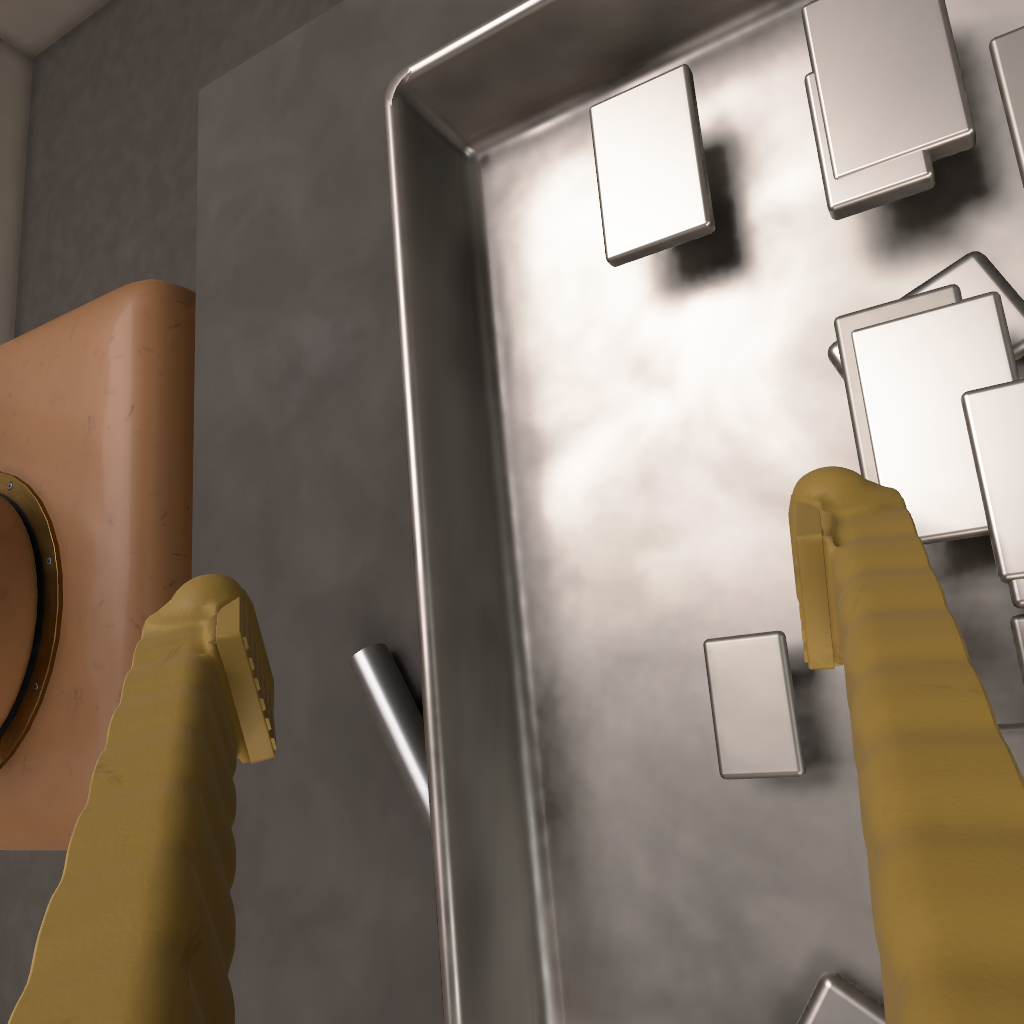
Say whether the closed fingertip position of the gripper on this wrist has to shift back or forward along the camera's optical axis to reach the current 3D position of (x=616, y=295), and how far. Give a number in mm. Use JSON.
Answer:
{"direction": "forward", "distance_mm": 110}

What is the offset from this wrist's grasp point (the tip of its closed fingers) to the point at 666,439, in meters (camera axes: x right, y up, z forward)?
(0.054, 0.049, 0.089)

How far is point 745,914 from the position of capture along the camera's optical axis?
0.915ft

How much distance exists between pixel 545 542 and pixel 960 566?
146 mm

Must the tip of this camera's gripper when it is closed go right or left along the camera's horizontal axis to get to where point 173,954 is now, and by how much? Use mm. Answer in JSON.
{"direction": "left", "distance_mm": 43}

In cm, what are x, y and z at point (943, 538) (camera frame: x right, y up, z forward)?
(12.1, -0.7, 24.1)

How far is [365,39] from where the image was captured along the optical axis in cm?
45.5

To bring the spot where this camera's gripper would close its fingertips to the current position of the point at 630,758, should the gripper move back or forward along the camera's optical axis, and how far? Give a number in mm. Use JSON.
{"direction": "forward", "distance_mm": 75}

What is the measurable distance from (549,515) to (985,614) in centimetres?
15.5

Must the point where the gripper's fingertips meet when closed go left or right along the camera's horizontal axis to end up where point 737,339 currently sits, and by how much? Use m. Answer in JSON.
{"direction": "right", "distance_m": 0.079}

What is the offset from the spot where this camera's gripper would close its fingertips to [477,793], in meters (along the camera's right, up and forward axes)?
(-0.015, -0.076, 0.065)

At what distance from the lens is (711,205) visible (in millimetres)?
298

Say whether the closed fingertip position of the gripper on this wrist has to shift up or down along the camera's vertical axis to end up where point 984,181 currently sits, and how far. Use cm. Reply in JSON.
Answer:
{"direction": "up", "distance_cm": 12.9}

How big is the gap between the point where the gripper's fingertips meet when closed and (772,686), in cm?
8.6

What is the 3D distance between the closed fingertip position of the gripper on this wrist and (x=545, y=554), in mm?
107

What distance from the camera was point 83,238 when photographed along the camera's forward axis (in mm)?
1907

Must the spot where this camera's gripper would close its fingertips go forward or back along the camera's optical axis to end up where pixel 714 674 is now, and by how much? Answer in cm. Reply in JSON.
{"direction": "forward", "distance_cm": 3.6}

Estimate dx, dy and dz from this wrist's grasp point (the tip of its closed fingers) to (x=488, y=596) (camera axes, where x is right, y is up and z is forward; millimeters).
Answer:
(-12, -11, 99)

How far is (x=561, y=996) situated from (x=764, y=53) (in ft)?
1.17

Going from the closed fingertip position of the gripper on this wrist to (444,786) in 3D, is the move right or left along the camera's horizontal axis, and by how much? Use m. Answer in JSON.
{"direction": "left", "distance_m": 0.026}
